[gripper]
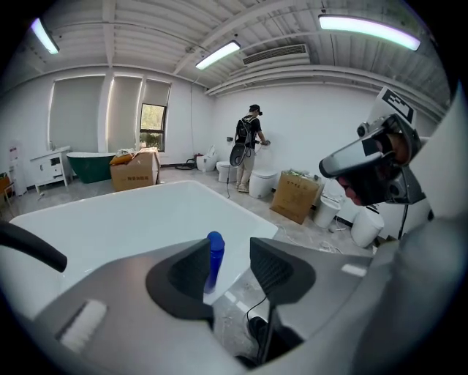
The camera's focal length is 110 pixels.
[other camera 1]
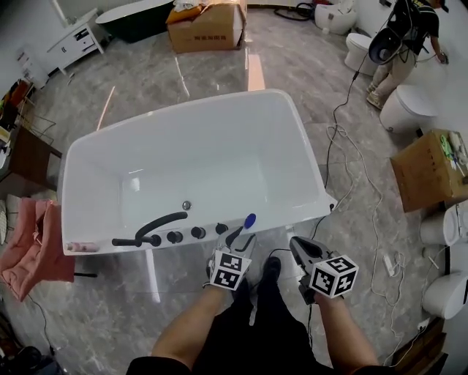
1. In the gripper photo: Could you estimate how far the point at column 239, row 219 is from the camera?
0.58 m
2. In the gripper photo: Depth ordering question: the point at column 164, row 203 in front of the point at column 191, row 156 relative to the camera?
yes
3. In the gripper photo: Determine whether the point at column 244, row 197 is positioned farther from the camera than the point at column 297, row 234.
yes
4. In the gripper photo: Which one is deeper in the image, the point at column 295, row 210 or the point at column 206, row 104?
the point at column 206, row 104
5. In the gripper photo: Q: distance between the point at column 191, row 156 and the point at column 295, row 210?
3.44 m
